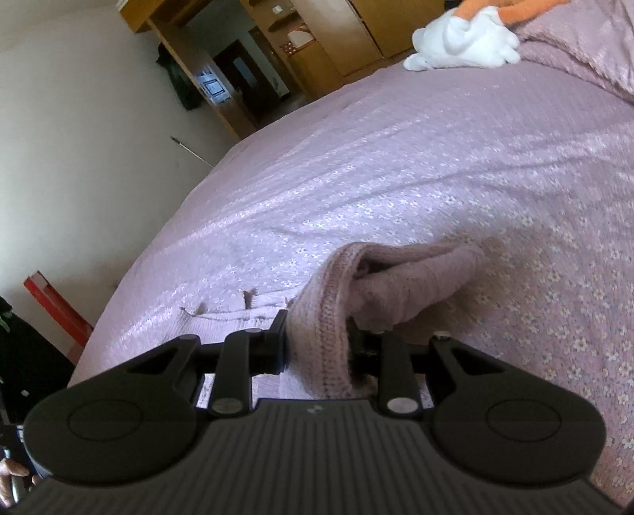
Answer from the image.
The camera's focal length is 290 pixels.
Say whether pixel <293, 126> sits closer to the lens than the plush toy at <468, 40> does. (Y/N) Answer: N
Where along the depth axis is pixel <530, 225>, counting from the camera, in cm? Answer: 23.6cm
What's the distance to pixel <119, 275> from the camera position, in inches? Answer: 65.0in
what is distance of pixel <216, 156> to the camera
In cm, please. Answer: 271.7cm
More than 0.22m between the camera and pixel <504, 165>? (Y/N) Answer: Y
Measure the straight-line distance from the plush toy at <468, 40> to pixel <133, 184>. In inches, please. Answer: 87.7in
